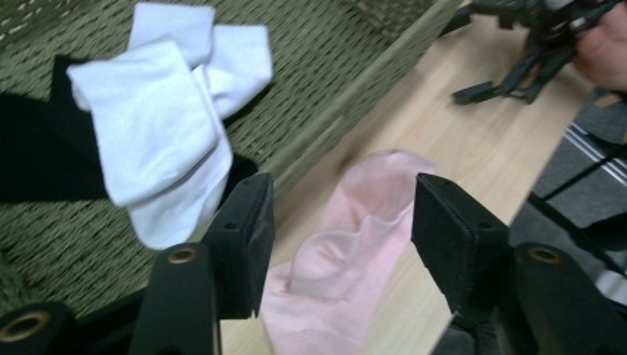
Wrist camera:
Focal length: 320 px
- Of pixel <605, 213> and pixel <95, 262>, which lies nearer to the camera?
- It's pixel <95, 262>.
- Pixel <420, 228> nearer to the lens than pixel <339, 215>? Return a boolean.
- True
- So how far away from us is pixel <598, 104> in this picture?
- Roughly 123.3 cm.
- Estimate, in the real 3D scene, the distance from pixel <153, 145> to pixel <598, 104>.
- That's roughly 159.8 cm.
